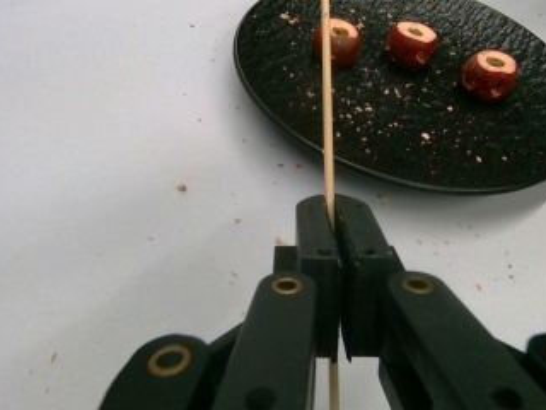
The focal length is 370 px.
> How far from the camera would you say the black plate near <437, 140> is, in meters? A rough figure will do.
Close to 0.20 meters.
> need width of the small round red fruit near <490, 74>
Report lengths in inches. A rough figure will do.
Approximately 1 inch.
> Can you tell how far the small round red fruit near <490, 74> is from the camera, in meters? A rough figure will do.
Looks like 0.21 meters.
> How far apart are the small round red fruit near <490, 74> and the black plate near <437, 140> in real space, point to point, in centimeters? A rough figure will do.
I'd say 5 centimeters.
